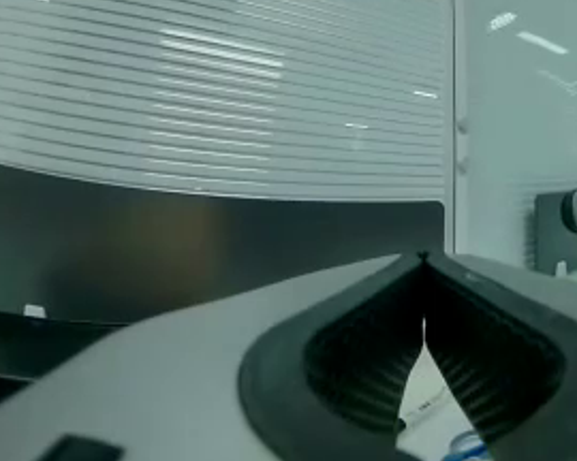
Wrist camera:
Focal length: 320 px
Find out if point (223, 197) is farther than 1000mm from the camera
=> no
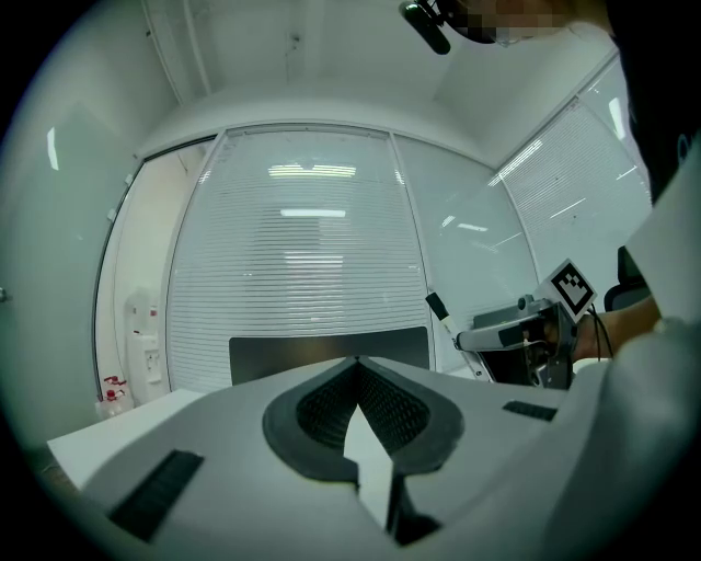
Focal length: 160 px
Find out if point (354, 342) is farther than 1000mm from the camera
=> no
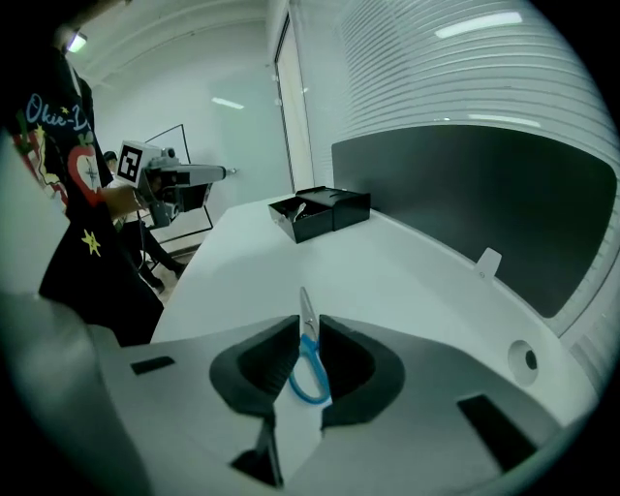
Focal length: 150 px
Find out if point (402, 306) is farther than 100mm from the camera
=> yes
